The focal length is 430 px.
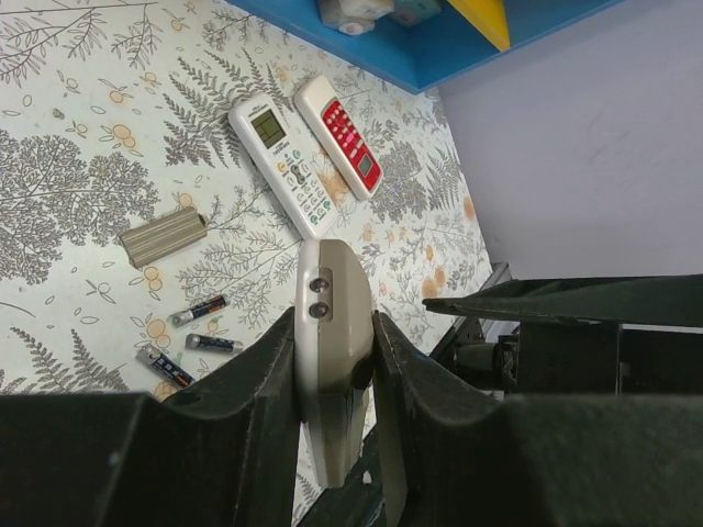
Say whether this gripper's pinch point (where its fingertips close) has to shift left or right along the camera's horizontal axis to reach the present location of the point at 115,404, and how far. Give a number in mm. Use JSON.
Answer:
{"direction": "left", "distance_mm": 16}

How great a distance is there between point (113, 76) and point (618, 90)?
2.119 feet

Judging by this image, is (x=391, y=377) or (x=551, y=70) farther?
(x=551, y=70)

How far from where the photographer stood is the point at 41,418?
0.032 meters

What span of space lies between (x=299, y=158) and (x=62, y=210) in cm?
19.2

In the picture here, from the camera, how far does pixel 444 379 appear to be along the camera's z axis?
8.5 cm

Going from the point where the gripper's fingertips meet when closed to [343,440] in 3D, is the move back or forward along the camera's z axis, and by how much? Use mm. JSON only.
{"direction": "back", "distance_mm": 19}

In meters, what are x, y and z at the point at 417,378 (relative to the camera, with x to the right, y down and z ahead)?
(0.015, 0.022, 0.086)

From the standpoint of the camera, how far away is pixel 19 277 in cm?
22.8

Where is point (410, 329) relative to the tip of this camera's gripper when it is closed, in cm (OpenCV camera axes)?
(8.2, 5.7, 37.1)

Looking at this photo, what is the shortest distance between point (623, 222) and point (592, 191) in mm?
67

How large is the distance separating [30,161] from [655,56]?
717mm

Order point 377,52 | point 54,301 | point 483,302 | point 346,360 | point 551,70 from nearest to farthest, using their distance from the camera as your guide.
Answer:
point 346,360
point 483,302
point 54,301
point 377,52
point 551,70

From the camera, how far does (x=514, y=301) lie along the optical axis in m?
0.181

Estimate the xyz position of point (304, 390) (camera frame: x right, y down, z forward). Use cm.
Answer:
(-1.0, 3.1, 11.0)

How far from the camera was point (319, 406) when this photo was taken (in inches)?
4.48

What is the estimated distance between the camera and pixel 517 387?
0.742ft

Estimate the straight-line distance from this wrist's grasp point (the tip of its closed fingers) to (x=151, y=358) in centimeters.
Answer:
17.2

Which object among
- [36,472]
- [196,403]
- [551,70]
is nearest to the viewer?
[36,472]

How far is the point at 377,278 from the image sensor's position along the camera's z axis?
483mm

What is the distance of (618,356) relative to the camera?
0.195m

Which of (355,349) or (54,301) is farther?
(54,301)

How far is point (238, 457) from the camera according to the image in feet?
0.171

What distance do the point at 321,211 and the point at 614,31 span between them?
0.517 meters

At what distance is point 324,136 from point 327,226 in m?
0.099

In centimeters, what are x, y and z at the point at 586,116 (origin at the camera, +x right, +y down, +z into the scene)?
(36.5, -22.6, 64.0)

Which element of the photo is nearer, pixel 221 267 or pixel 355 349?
pixel 355 349
